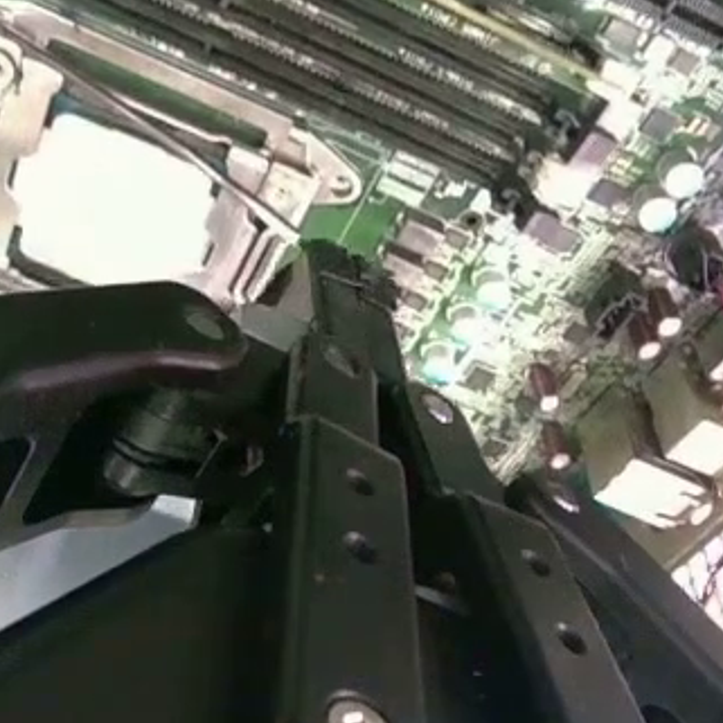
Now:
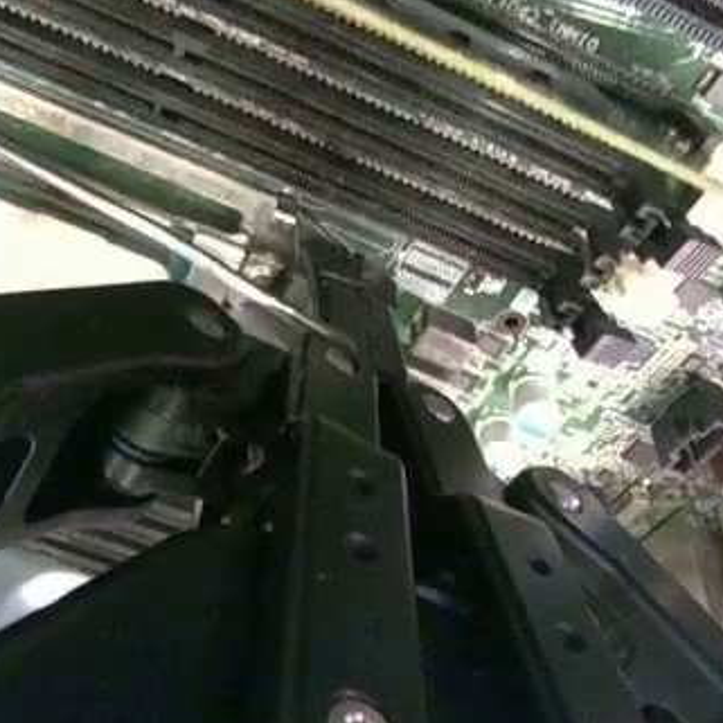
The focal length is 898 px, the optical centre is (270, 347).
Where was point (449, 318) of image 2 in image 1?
[424, 217]
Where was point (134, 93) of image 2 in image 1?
[190, 35]
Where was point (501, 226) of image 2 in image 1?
[461, 139]
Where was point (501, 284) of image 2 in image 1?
[462, 188]
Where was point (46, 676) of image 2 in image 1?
on the gripper
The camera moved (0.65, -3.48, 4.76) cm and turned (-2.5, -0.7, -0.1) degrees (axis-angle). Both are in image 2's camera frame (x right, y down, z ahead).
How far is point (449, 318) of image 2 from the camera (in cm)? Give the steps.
In image 1: (424, 217)
Lens distortion: small
With the camera's turn undone = (424, 217) rotated by (2.5, 0.7, 0.1) degrees = (437, 177)
Parallax in y = 177 - 318 = -141 px
Pixels from centre = 177 - 347 = -170 px
Depth = (focal length × move down - pixels from centre × move ahead) / parallax = (898 × (-3.48) - (-170) × 4.76) / (-141) = (-3125.04 - (-809.2)) / (-141) = -2315.84 / (-141) = 16.4 cm
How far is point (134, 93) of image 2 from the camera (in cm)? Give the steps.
In image 1: (190, 35)
Lens distortion: small
With the camera's turn undone = (190, 35) rotated by (2.5, 0.7, 0.1) degrees = (200, -9)
Parallax in y = -9 - 93 = -102 px
Pixels from centre = -9 - 347 = -356 px
Depth = (focal length × move down - pixels from centre × move ahead) / parallax = (898 × (-3.48) - (-356) × 4.76) / (-102) = (-3125.04 - (-1694.56)) / (-102) = -1430.48 / (-102) = 14.0 cm
